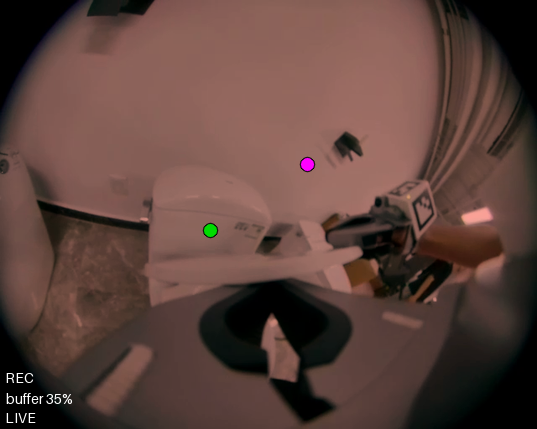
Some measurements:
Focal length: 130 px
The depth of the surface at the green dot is 35.5 cm.
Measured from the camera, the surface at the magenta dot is 68.4 cm away.
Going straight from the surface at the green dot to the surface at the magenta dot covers 61.5 cm.
